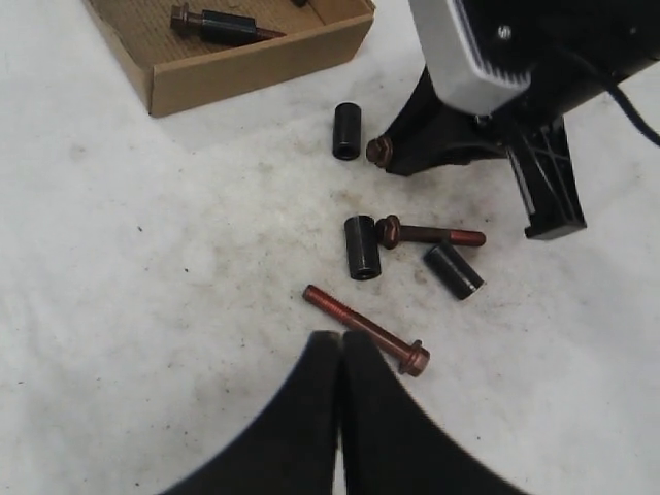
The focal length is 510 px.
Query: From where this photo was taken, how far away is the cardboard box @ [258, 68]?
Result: 30.7 centimetres
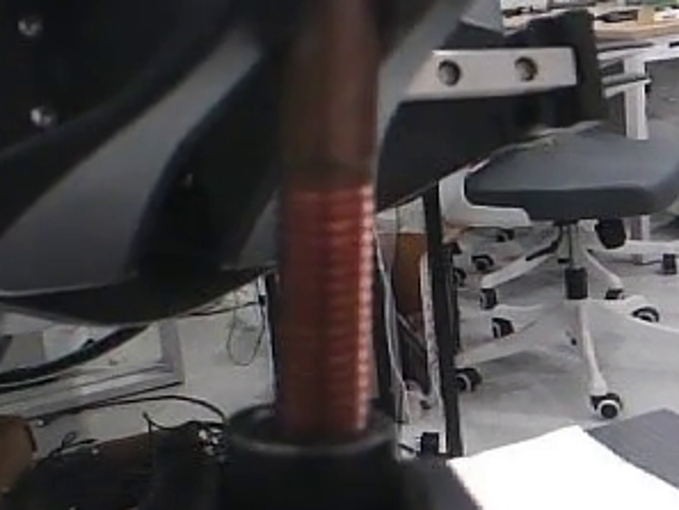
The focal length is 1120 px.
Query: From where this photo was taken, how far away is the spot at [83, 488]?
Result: 200.0 centimetres
